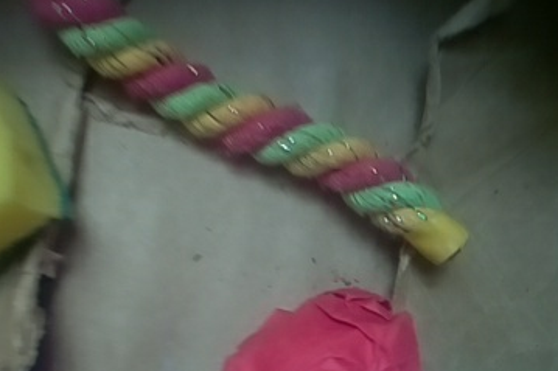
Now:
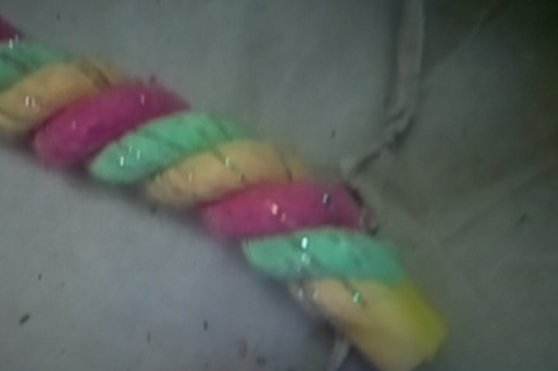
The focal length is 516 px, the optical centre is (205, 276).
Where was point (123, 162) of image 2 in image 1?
[285, 147]
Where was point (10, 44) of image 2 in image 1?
[217, 82]
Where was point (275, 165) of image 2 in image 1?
[370, 150]
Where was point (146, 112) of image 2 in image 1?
[298, 120]
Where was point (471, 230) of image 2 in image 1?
[468, 197]
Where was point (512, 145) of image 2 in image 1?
[486, 149]
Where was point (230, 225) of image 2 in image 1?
[347, 181]
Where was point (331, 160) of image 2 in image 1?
[388, 157]
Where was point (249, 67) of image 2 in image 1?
[339, 105]
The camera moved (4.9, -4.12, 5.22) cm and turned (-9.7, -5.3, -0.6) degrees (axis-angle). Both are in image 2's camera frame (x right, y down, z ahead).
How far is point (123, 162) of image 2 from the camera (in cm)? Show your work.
In image 1: (285, 147)
Lens distortion: small
With the camera's turn undone = (285, 147) rotated by (9.7, 5.3, 0.6) degrees = (343, 47)
Disparity in x = 343 − 123 = 220 px
Pixels from centre = 343 − 205 = 138 px
Depth = (focal length × move right − pixels from centre × move ahead) / disparity = (516 × 4.9 − 138 × 5.22) / 220 = (2528.4 − 720.36) / 220 = 1808.04 / 220 = 8.2 cm
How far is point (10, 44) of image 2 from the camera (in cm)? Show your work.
In image 1: (217, 82)
Lens distortion: too large to triangulate
Estimated depth ≈ 8.1 cm
